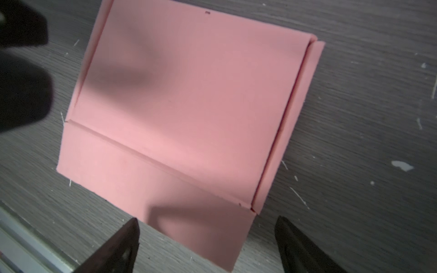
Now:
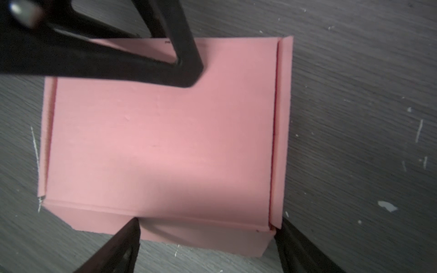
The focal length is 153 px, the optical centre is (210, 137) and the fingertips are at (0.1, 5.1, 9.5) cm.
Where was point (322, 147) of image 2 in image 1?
[330, 111]
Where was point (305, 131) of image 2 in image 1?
[312, 96]
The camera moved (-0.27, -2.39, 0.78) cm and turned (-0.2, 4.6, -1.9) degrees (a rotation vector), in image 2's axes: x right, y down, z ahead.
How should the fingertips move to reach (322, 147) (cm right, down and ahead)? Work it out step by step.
In image 1: (330, 111)
Lens distortion: small
With the camera's turn undone = (330, 111) rotated by (0.2, -4.6, 1.9) degrees = (312, 116)
Parallax in y = 116 − 147 = -31 px
Pixels from centre = 116 − 137 = -21 px
Depth = (focal length × move down − pixels from centre × move ahead) ÷ parallax = (153 × (-2.39) − (-21) × 0.78) ÷ (-31) = (-365.67 − (-16.38)) ÷ (-31) = -349.29 ÷ (-31) = 11.3 cm
Right of the camera = (x − centre x) × depth ÷ focal length = (322 − 210) × 11.3 ÷ 153 = 8.3 cm
Down from the camera = (y − centre y) × depth ÷ focal length = (147 − 137) × 11.3 ÷ 153 = 0.7 cm
From the fingertips = (right, down, depth) − fingertips = (8.3, 0.7, 11.3) − (0.1, 5.1, 9.5) = (8.2, -4.4, 1.8) cm
Would closing now pinch that exact spot? no
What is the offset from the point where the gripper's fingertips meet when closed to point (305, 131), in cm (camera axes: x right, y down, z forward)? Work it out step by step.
In image 1: (312, 96)
Lens distortion: small, but non-square pixels can throw off triangulation
Depth by eye ≈ 12.0 cm
Right of the camera = (x − centre x) × depth ÷ focal length = (305 − 210) × 12.0 ÷ 153 = 7.5 cm
Down from the camera = (y − centre y) × depth ÷ focal length = (131 − 137) × 12.0 ÷ 153 = -0.5 cm
From the fingertips = (right, down, depth) − fingertips = (7.5, -0.5, 12.0) − (0.1, 5.1, 9.5) = (7.4, -5.6, 2.5) cm
Would closing now pinch that exact spot? no
